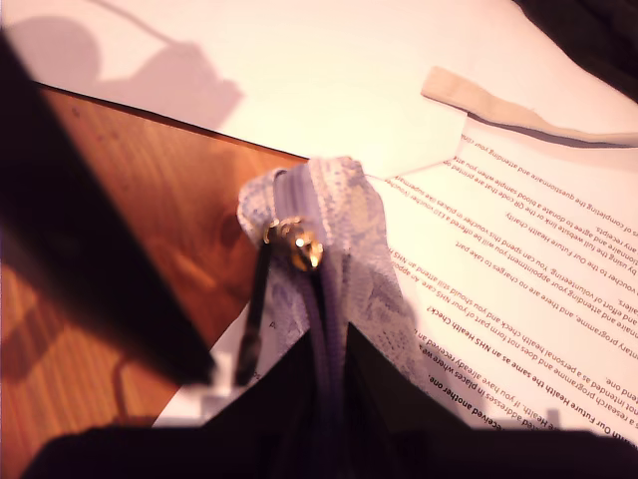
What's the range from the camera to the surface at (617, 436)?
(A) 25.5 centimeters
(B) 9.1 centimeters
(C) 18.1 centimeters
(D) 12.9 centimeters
C
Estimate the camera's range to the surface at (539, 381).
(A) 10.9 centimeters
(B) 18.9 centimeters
B
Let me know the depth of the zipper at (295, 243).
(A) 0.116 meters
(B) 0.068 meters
A
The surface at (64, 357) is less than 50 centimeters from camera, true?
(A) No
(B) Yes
B
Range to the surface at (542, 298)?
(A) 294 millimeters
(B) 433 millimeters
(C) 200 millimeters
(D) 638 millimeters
C
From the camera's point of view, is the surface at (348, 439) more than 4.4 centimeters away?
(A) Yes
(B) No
A
